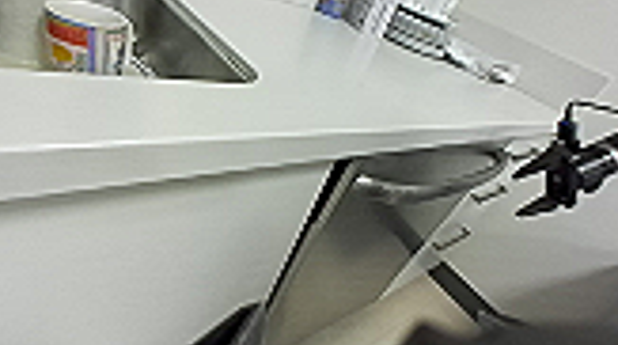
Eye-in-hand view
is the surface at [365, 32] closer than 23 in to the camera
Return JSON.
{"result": false}
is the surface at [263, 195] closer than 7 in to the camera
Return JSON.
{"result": false}
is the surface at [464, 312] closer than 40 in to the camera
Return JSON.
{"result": false}
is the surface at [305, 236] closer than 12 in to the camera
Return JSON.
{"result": false}
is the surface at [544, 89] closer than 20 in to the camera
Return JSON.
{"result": false}
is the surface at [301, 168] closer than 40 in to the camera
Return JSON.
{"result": true}
